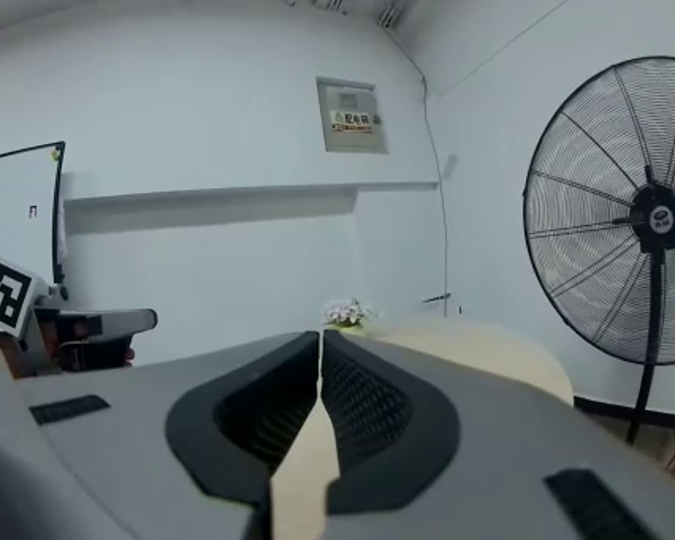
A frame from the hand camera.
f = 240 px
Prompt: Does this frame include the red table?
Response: No.

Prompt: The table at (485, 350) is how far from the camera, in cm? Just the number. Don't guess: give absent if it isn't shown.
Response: 69.7

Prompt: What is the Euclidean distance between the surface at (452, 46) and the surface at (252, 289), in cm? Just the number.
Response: 217.1

